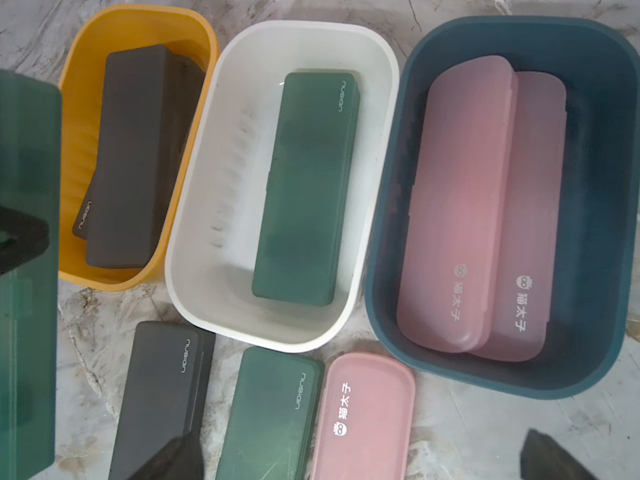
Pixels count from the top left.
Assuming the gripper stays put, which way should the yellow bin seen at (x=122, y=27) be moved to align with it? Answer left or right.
right

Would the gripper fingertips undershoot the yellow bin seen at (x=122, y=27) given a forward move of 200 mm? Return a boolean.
true

